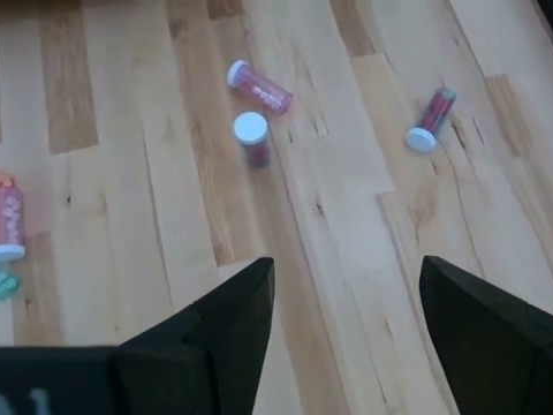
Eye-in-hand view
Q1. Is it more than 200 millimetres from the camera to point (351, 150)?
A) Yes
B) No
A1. A

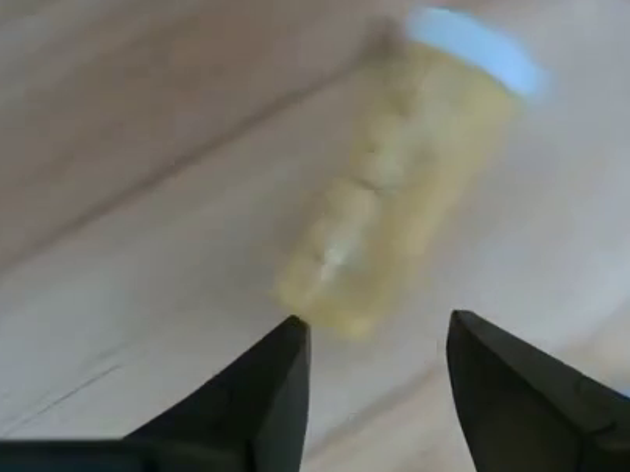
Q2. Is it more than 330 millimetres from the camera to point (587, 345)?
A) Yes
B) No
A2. B

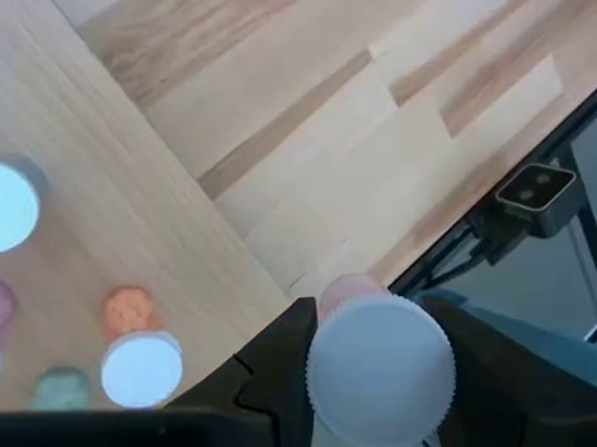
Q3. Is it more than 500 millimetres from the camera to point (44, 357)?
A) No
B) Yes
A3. A

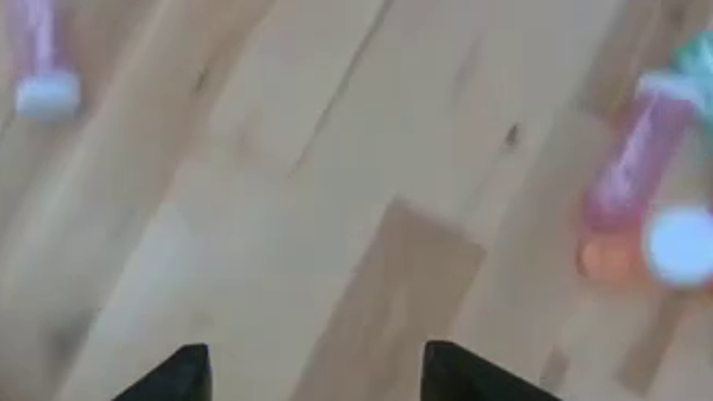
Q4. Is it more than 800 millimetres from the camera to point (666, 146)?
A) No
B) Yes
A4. A

